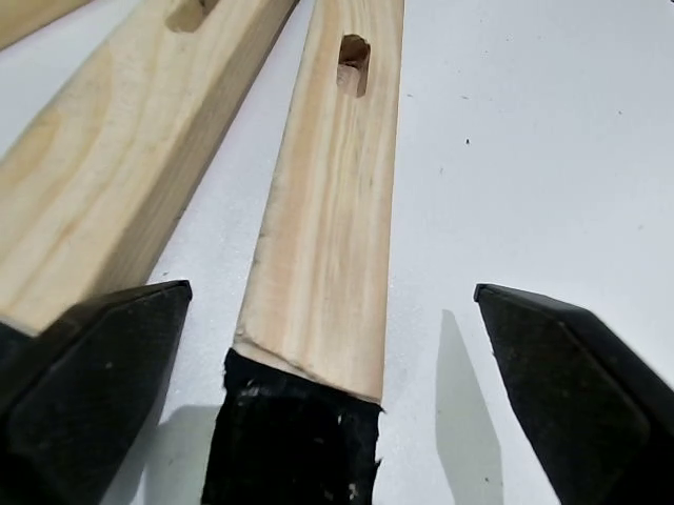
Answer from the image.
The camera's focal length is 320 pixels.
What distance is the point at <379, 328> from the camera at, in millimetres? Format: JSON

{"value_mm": 86}

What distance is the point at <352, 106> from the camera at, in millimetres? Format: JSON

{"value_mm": 118}

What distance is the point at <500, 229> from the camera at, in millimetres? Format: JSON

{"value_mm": 131}

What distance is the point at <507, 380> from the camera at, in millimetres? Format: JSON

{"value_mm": 83}

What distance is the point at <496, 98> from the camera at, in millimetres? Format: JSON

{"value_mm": 157}

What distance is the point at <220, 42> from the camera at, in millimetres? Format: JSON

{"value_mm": 117}

